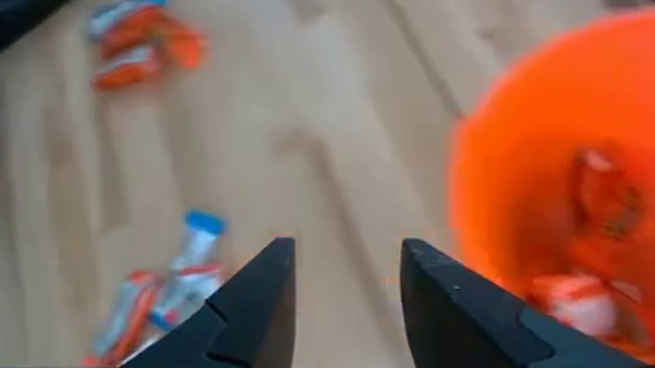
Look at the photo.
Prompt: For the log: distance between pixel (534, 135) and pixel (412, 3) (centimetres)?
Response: 17.0 centimetres

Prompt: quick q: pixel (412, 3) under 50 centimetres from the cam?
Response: yep

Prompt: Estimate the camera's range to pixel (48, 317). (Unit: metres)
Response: 0.421 metres

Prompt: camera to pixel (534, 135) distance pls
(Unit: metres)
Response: 0.255 metres

